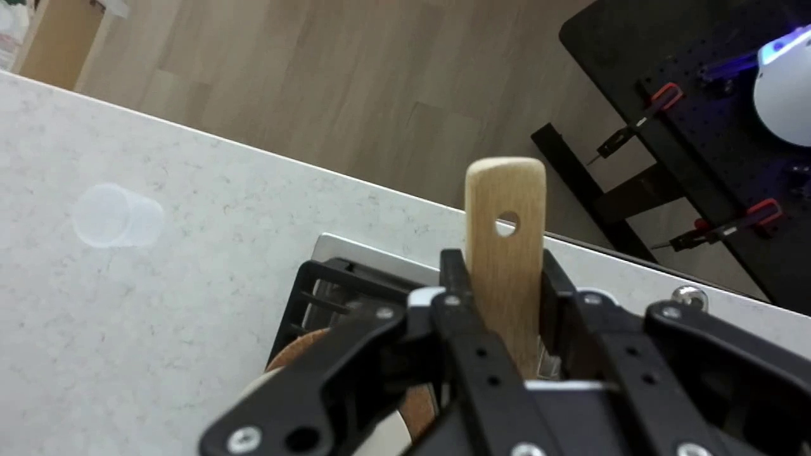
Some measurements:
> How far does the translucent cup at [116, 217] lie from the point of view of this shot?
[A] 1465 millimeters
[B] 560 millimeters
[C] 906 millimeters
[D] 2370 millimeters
[B]
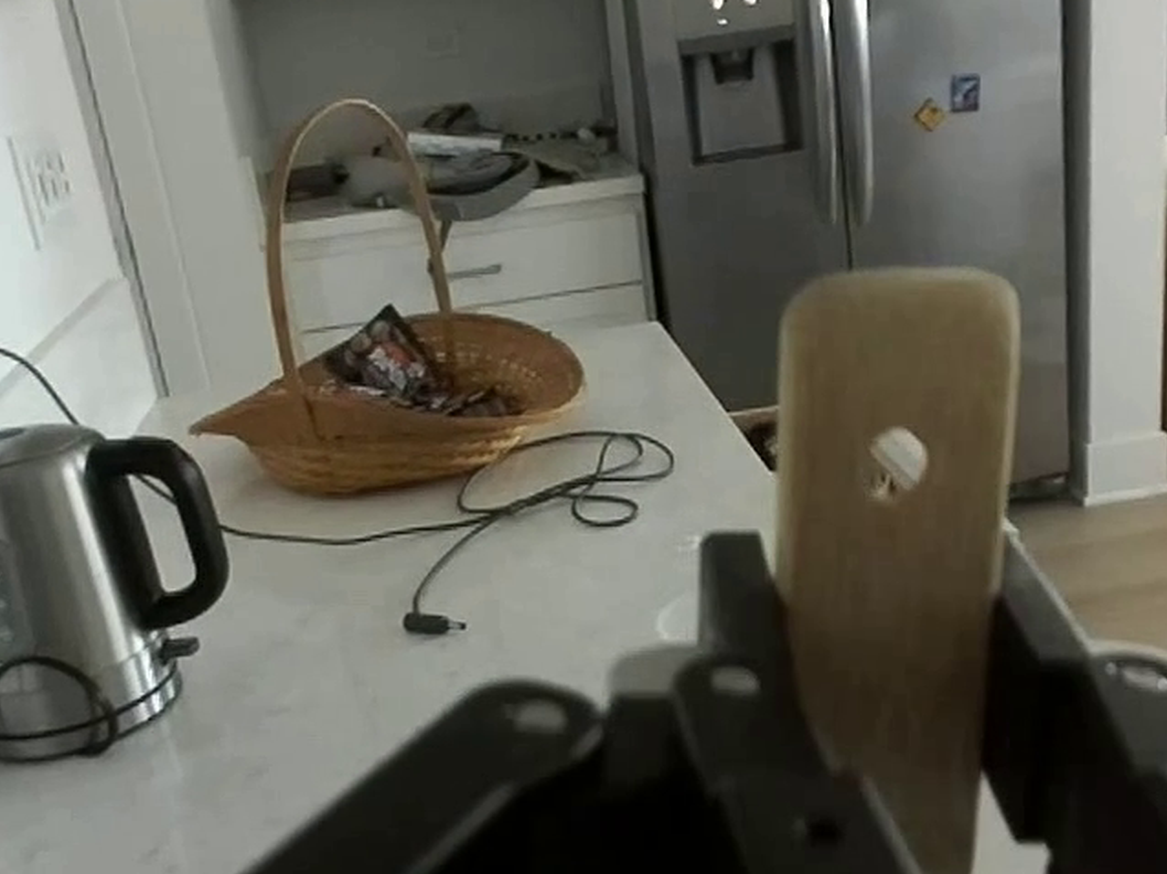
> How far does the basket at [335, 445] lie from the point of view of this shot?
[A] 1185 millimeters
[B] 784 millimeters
[A]
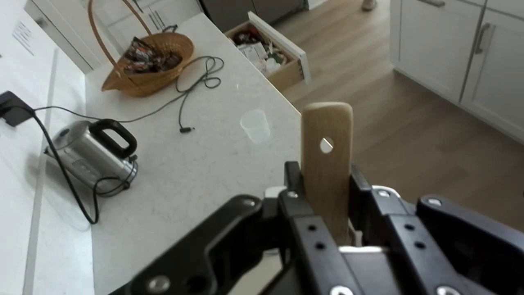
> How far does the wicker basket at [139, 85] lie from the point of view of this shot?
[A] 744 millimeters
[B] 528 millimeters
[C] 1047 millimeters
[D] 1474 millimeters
[C]
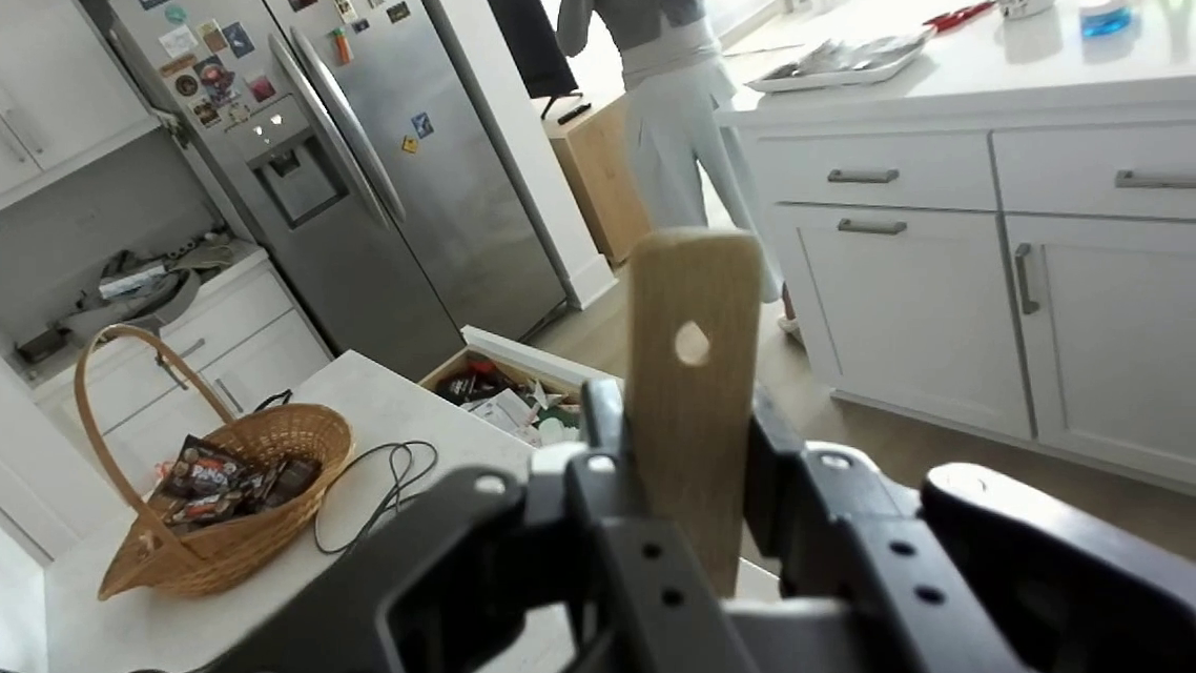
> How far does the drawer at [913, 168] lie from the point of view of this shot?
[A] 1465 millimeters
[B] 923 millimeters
[A]
